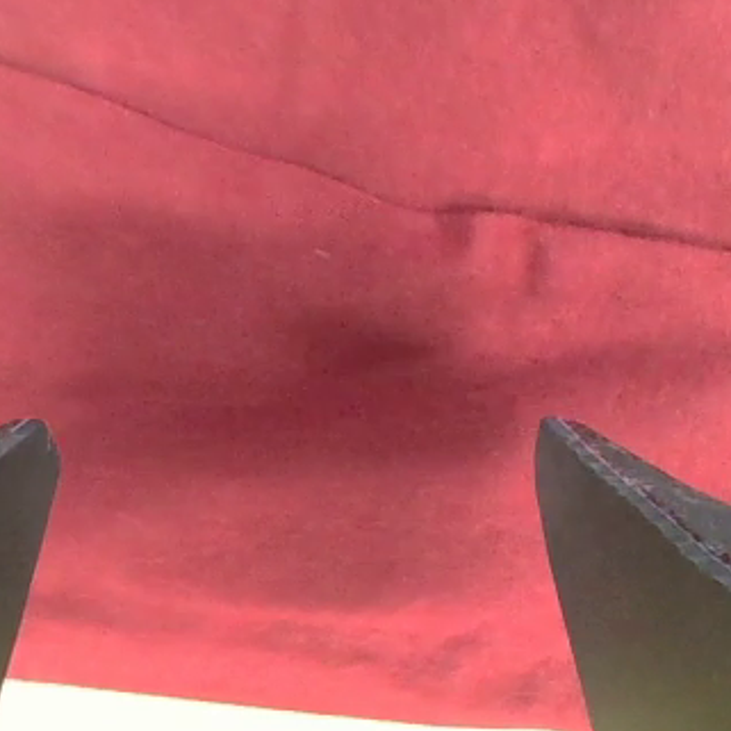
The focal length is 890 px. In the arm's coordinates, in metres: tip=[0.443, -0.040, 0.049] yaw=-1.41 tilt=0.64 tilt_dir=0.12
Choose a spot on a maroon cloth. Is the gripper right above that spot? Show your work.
Maroon cloth: pixel (288, 140)
Going straight down, the gripper lands at: (293, 386)
Gap right in the picture ≈ 0.000 m
Gap up in the picture ≈ 0.049 m
Picture right, in the arm's axes = (cos(yaw), sin(yaw)) = (cos(-1.41), sin(-1.41)) = (0.160, -0.987)
Picture up, in the arm's axes = (-sin(yaw), cos(yaw)) = (0.987, 0.160)
Move = gap right × picture right + gap up × picture up = 0.000 × (0.160, -0.987) + 0.049 × (0.987, 0.160) = (0.048, 0.008) m
Goal = tip + move = (0.443, -0.040) + (0.048, 0.008) = (0.491, -0.032) m
Length of the move = √(0.048² + 0.008²) = 0.049 m
Lined up (within 0.02 m)? 0.049 ≥ 0.02, so no
